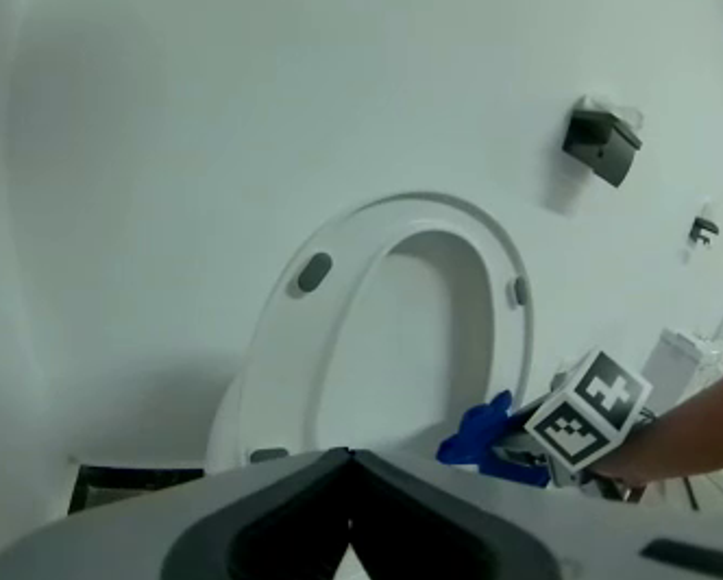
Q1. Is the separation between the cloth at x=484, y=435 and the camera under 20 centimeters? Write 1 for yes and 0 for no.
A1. 0

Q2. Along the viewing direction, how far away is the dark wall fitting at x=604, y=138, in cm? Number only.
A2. 57.7

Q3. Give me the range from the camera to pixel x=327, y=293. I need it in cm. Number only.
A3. 29.3

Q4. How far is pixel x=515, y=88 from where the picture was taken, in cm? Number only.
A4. 56.0

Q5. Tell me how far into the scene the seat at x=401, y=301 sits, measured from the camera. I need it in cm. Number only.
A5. 34.9

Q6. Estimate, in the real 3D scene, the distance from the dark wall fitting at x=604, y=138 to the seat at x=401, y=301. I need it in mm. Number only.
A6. 624

